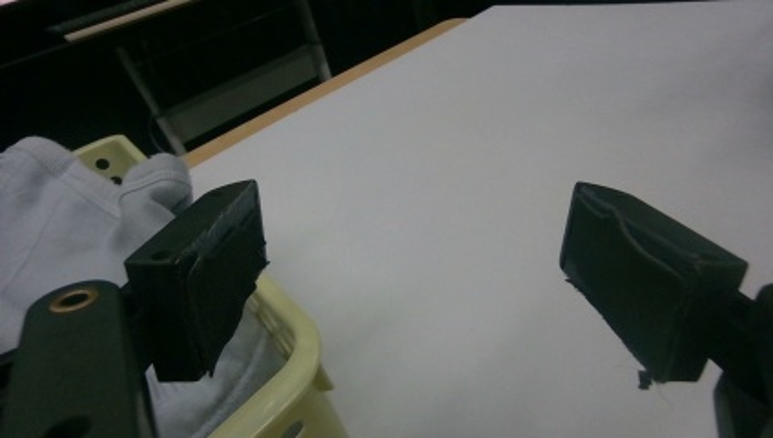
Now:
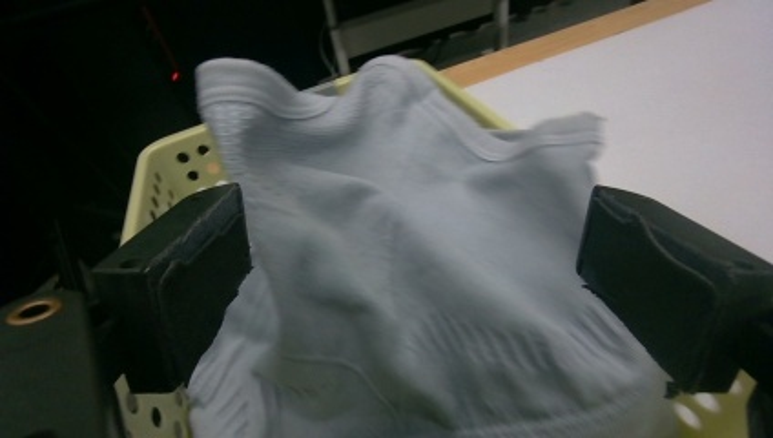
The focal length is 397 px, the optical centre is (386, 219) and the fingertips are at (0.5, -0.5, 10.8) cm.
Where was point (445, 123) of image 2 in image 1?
[81, 192]
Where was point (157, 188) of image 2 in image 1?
out of view
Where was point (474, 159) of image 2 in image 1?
[113, 220]
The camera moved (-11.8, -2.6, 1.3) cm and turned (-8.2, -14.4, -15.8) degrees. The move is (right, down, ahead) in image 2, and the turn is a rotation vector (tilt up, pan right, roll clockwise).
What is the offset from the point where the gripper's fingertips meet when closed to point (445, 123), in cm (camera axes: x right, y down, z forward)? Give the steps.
In image 1: (81, 192)
Lens distortion: small
Without the rotation = (81, 192) rotated by (8.2, 14.4, 15.8) degrees = (232, 81)
Parallax in x = 232 - 445 = -213 px
Pixels from centre = 232 - 386 = -154 px
Depth = (focal length · move right - pixels from centre · move ahead) / parallax = (397 · (-11.8) - (-154) · 1.3) / (-213) = (-4684.6 - (-200.2)) / (-213) = -4484.4 / (-213) = 21.1 cm
Right of the camera = (x - centre x) · depth / focal length = (445 - 386) · 21.1 / 397 = 3.1 cm
Down from the camera = (y - centre y) · depth / focal length = (123 - 219) · 21.1 / 397 = -5.1 cm
Offset = (right, down, depth) - fingertips = (3.1, -5.1, 21.1) - (0.5, -0.5, 10.8) = (2.6, -4.6, 10.3) cm
Between the fingers? no
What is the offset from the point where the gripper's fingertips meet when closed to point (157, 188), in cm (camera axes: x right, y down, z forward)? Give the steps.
In image 1: out of view, so can't triangulate
Depth by eye ≈ 25.8 cm
Right of the camera = (x - centre x) · depth / focal length = (157 - 386) · 25.8 / 397 = -14.9 cm
Down from the camera = (y - centre y) · depth / focal length = (188 - 219) · 25.8 / 397 = -2.0 cm
Offset = (right, down, depth) - fingertips = (-14.9, -2.0, 25.8) - (0.5, -0.5, 10.8) = (-15.4, -1.5, 15.0) cm
Between the fingers? no
